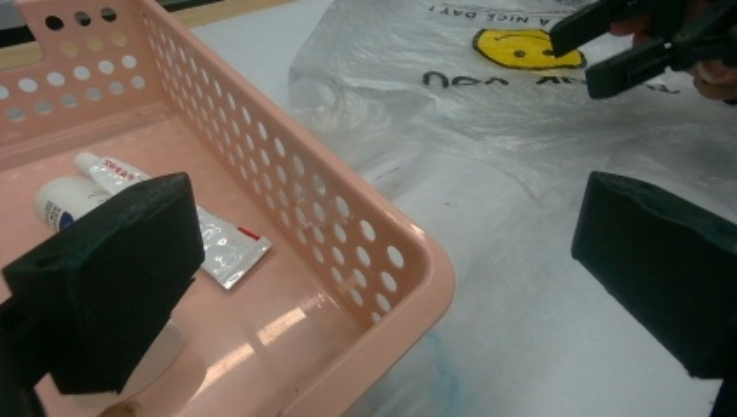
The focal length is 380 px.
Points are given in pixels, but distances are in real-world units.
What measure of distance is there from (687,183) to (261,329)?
0.309m

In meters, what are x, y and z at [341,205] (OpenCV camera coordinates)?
(-0.011, -0.001, 0.149)

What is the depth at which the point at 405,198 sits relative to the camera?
0.812 feet

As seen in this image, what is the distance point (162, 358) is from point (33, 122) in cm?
20.3

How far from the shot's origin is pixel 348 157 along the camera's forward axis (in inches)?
10.66

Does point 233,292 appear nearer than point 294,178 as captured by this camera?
No

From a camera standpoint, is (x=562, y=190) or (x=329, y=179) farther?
(x=562, y=190)

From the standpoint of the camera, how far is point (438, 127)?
0.300 metres

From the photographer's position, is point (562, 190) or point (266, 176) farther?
point (562, 190)

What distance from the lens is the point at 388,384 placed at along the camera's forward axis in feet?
0.558

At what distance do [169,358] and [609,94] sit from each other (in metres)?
0.277

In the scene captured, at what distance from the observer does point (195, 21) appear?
43.9cm

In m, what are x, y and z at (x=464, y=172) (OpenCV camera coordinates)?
(0.068, -0.026, 0.268)

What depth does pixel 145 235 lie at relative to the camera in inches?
2.57

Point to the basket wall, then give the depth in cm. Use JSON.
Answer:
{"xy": [348, 226], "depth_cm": 15.2}

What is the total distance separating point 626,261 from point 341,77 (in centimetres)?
30.7

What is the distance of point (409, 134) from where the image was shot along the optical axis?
0.956 ft

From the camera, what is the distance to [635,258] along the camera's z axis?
6.7 centimetres
